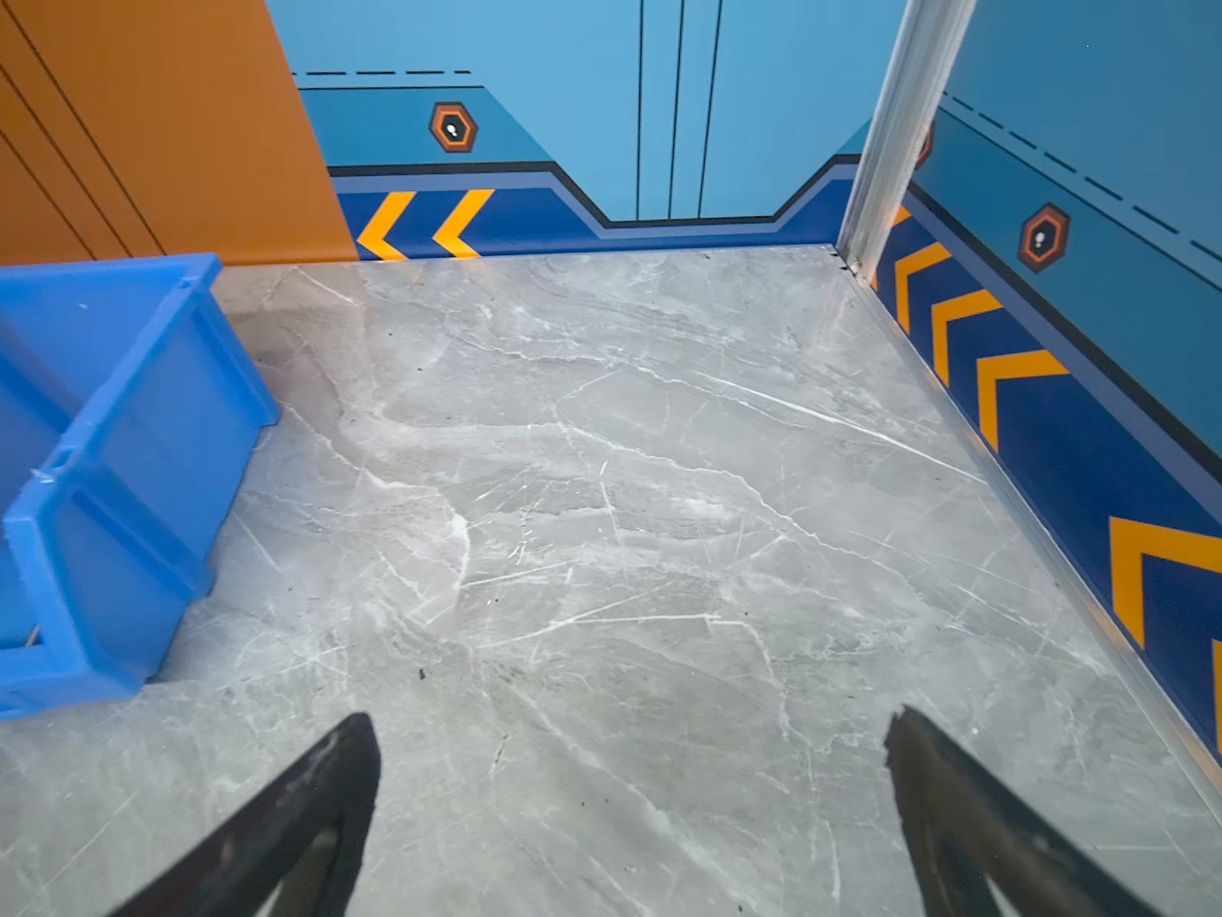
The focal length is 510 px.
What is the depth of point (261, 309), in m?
0.493
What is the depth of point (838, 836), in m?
0.236
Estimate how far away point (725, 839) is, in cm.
23.5
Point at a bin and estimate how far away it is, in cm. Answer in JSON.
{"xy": [97, 406], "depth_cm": 24.5}
